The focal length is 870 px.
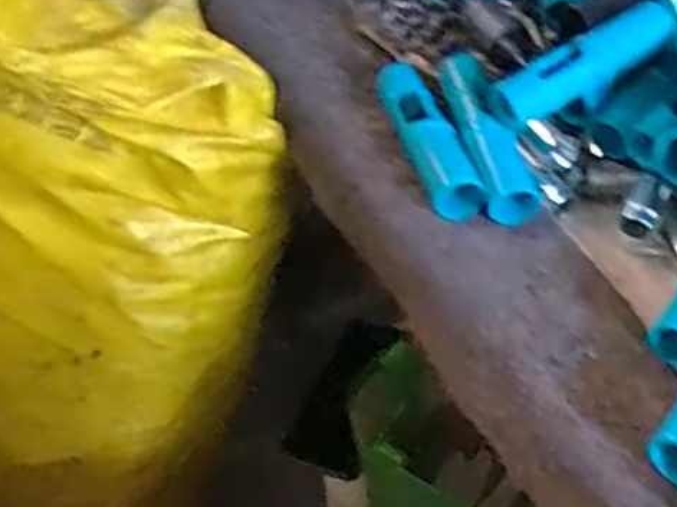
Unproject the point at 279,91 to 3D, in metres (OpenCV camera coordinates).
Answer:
(-0.037, -0.110, 0.596)

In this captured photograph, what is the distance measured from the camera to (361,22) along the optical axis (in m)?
0.62

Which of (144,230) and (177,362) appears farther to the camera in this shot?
(177,362)

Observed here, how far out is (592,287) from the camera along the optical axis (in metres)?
0.46

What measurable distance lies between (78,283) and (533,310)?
0.36 metres

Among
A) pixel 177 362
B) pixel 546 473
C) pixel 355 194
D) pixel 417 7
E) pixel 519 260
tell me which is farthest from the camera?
pixel 177 362

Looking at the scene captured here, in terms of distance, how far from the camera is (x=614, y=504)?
387mm

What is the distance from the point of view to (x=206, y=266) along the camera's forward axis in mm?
651

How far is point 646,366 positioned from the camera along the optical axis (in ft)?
1.38

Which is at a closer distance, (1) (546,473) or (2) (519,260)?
(1) (546,473)

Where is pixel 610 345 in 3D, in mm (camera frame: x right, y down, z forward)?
(140, 47, 435)

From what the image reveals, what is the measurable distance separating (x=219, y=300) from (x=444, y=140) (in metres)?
0.24

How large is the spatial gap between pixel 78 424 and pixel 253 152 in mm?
274

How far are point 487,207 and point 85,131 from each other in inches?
10.93

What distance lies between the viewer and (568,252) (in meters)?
0.49

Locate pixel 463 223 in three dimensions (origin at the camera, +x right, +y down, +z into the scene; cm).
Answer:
(7.4, -1.8, 50.2)

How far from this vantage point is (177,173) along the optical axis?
2.041 feet

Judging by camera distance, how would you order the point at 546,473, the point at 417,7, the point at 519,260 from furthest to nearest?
the point at 417,7
the point at 519,260
the point at 546,473

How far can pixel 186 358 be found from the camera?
709 mm

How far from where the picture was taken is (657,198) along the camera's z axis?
0.50 m

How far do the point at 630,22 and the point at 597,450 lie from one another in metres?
0.26

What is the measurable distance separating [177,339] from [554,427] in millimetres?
356
